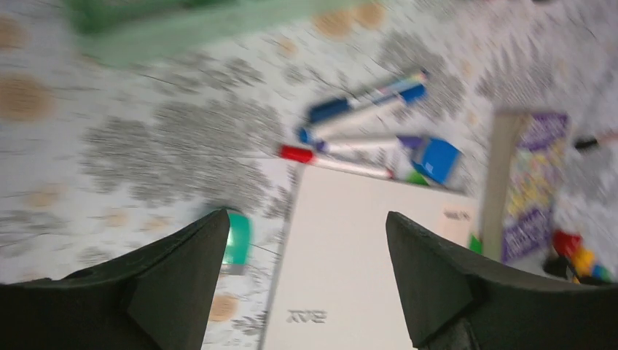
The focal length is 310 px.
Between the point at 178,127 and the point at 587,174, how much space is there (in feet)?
2.062

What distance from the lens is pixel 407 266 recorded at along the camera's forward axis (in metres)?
0.116

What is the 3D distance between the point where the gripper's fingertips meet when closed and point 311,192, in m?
0.152

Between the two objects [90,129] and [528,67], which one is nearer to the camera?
[90,129]

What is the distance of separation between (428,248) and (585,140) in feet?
1.757

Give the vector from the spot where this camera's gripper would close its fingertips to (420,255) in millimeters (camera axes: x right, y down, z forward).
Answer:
(39, 7, -46)

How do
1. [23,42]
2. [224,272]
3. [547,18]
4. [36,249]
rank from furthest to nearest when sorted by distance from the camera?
[547,18] → [224,272] → [36,249] → [23,42]

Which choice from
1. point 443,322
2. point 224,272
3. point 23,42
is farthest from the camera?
point 224,272

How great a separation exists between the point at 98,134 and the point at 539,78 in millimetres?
509

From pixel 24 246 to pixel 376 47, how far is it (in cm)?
32.8

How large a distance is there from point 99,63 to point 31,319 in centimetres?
21.9

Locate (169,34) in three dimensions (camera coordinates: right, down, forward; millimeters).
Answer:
(-104, -105, 228)

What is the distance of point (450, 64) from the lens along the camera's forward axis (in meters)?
0.345

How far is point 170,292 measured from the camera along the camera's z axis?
0.088 m

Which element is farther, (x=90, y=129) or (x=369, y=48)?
(x=369, y=48)

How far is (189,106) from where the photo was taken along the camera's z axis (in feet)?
0.800

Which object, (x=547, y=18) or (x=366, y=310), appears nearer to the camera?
(x=366, y=310)

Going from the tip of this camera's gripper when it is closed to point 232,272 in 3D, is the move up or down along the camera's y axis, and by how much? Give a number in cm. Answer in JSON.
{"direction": "down", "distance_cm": 6.6}

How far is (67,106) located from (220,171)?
4.45 inches

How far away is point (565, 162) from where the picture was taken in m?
0.484

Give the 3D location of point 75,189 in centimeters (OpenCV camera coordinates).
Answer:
(-16.9, 0.8, 22.3)

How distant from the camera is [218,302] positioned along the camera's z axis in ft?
0.944

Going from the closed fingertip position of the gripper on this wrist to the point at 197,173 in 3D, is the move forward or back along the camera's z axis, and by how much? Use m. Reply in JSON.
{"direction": "forward", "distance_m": 0.107}

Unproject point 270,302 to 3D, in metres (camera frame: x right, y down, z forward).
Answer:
(-0.040, 0.124, 0.310)

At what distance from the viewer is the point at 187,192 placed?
25.6 centimetres

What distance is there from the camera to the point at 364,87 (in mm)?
305

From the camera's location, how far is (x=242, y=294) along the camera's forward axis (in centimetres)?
29.6
